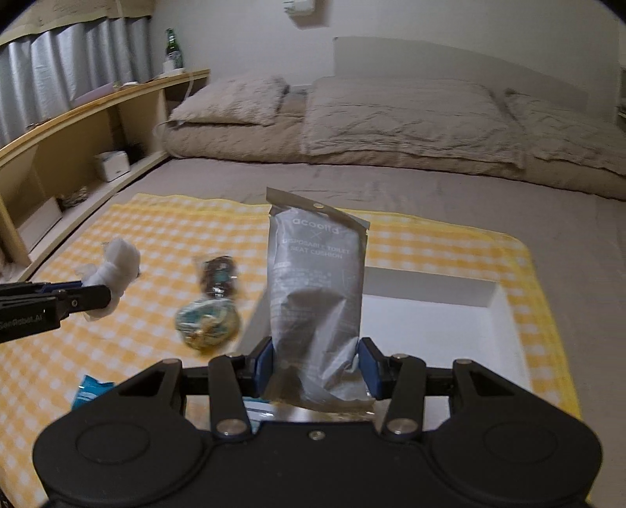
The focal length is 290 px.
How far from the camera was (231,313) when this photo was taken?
36.5 cm

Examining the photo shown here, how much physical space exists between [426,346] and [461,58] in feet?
3.686

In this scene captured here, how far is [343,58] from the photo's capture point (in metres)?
0.924

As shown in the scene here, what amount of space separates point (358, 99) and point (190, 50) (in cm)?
86.9

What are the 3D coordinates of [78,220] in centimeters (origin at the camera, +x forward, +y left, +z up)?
(57.7, 65.3, 13.7)

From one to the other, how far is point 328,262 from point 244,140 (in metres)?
0.840

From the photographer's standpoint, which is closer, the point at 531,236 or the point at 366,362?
the point at 366,362

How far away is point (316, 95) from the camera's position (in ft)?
2.833

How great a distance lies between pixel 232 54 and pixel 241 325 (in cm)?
119.7

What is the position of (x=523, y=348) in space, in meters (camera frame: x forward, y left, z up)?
(0.320, -0.281, -0.107)

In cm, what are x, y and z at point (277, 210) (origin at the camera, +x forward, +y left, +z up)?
(15.2, 2.3, 3.2)

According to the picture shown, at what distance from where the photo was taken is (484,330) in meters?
0.352

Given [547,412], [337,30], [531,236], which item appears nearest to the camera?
[547,412]

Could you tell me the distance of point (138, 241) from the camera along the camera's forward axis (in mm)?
539

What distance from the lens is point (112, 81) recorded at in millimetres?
779

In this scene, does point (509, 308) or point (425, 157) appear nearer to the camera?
point (509, 308)

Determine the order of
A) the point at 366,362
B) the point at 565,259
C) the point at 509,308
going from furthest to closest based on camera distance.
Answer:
the point at 565,259, the point at 509,308, the point at 366,362

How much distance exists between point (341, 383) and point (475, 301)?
33.6cm

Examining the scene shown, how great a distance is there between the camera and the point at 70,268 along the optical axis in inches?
17.88

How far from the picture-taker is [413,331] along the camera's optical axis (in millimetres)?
361

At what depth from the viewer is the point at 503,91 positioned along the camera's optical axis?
84.6cm

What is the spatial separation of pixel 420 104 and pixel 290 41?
1.990 feet
